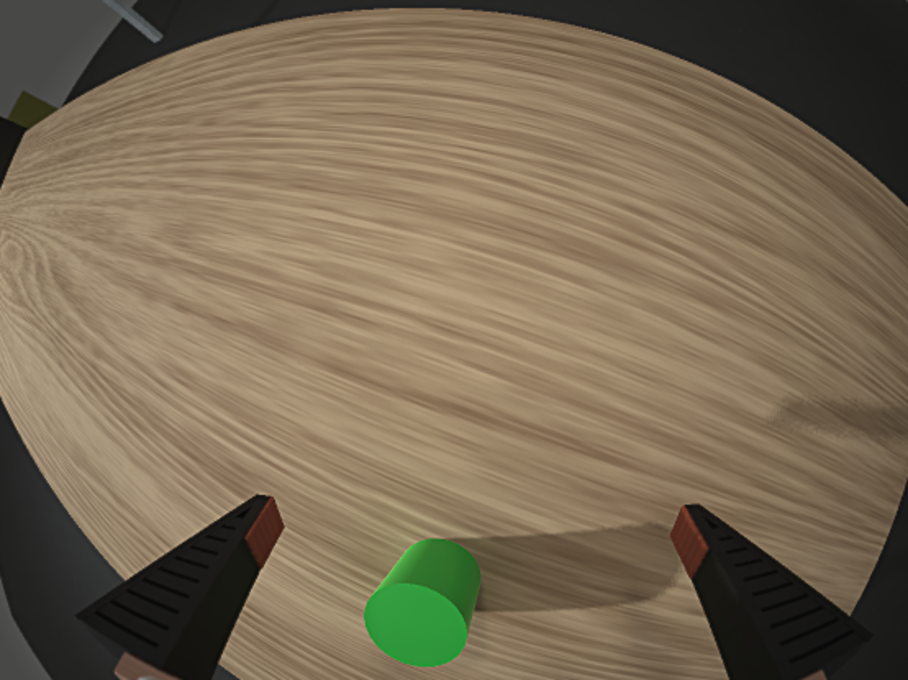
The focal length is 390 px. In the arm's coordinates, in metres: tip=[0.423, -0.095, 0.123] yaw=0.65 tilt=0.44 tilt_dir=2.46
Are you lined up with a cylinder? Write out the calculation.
Cylinder: pixel (425, 603)
Where the gripper would land: (499, 463)
Gap right in the image: about -0.023 m
Gap up in the image: about -0.048 m
Image right, in the arm's axes = (cos(yaw), sin(yaw)) = (cos(0.65), sin(0.65)) = (0.796, 0.605)
Image up, in the arm's axes = (-sin(yaw), cos(yaw)) = (-0.605, 0.796)
Move = gap right * image right + gap up * image up = -0.023 * (0.796, 0.605) + (-0.048) * (-0.605, 0.796) = (0.011, -0.052) m
Target = tip + move = (0.423, -0.095) + (0.011, -0.052) = (0.434, -0.147) m
Length of the move = sqrt(0.011^2 + (-0.052)^2) = 0.053 m
Lined up (within 0.02 m)? 0.053 >= 0.02, so no
